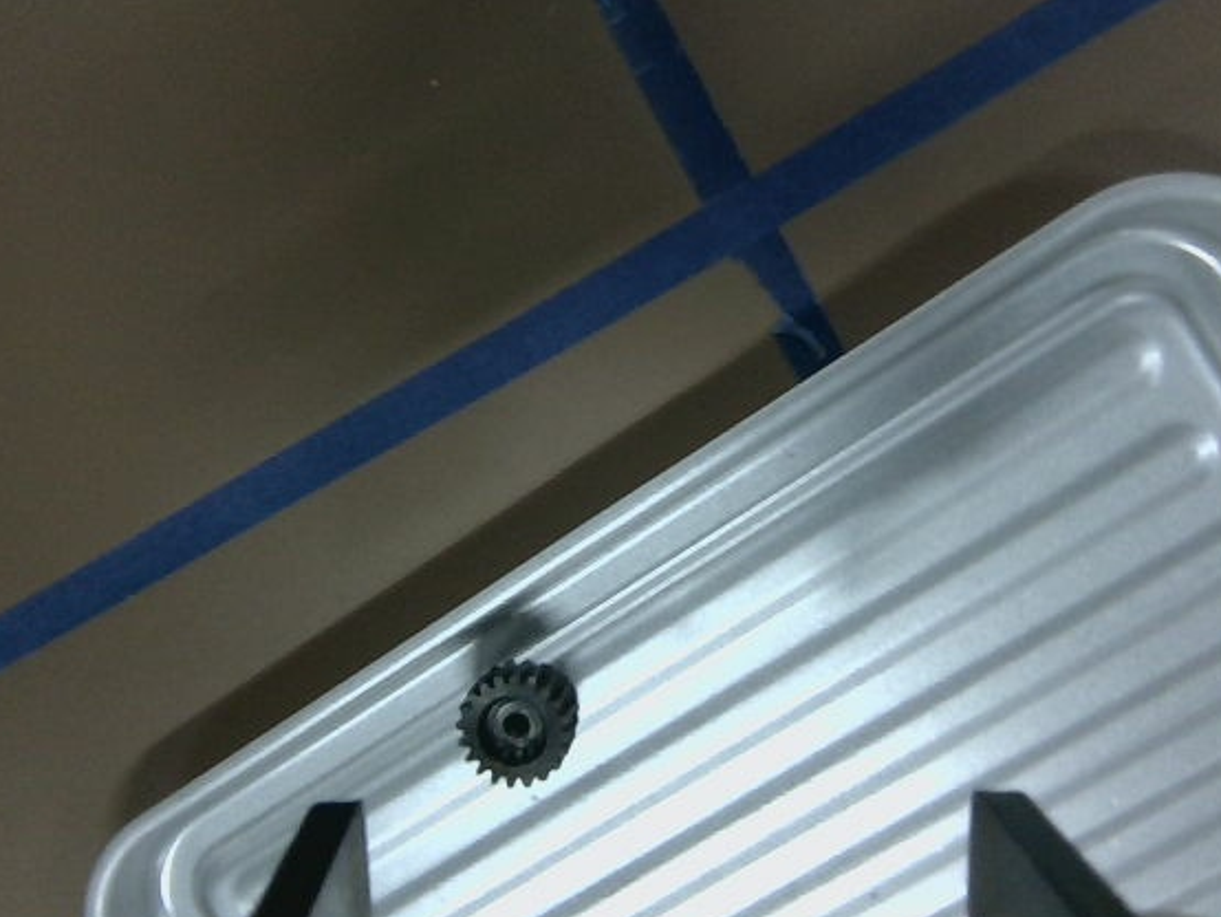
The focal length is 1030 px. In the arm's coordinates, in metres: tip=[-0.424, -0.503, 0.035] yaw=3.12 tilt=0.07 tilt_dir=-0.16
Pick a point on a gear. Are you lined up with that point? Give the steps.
Gear: pixel (516, 724)
Where the gripper would land: (661, 730)
Offset right in the image ≈ -0.027 m
Offset up in the image ≈ 0.004 m
Image right, in the arm's axes = (cos(yaw), sin(yaw)) = (cos(3.12), sin(3.12)) = (-1.000, 0.022)
Image up, in the arm's axes = (-sin(yaw), cos(yaw)) = (-0.022, -1.000)
Move = offset right × image right + offset up × image up = -0.027 × (-1.000, 0.022) + 0.004 × (-0.022, -1.000) = (0.027, -0.005) m
New position = tip + move = (-0.424, -0.503) + (0.027, -0.005) = (-0.397, -0.508) m
Length of the move = √(0.027² + (-0.005)²) = 0.027 m
Lined up (within 0.02 m)? 0.027 ≥ 0.02, so no
